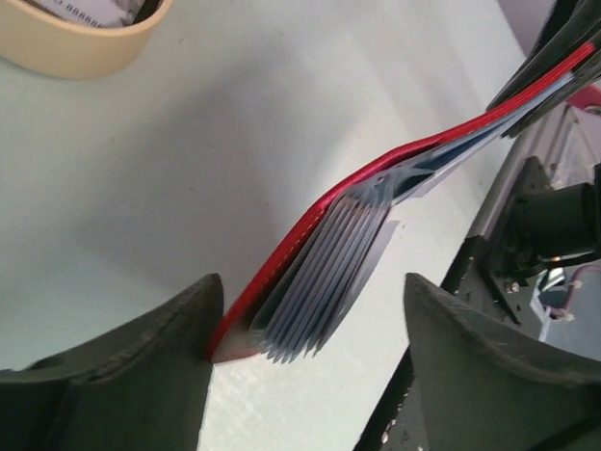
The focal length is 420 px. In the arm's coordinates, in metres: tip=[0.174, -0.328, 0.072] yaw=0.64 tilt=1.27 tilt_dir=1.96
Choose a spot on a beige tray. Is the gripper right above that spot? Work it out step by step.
Beige tray: at (66, 50)
Going straight down, the gripper lands at: (312, 282)
Offset right in the image ≈ -0.085 m
Offset up in the image ≈ 0.080 m
Image right, in the arm's axes = (cos(yaw), sin(yaw)) = (cos(0.64), sin(0.64)) = (0.802, 0.597)
Image up, in the arm's axes = (-sin(yaw), cos(yaw)) = (-0.597, 0.802)
Move = offset right · image right + offset up · image up = -0.085 · (0.802, 0.597) + 0.080 · (-0.597, 0.802) = (-0.116, 0.013) m
Goal = tip + move = (0.174, -0.328) + (-0.116, 0.013) = (0.058, -0.315) m
Distance to move = √((-0.116)² + 0.013²) = 0.117 m
Lined up (within 0.02 m)? 0.117 ≥ 0.02, so no
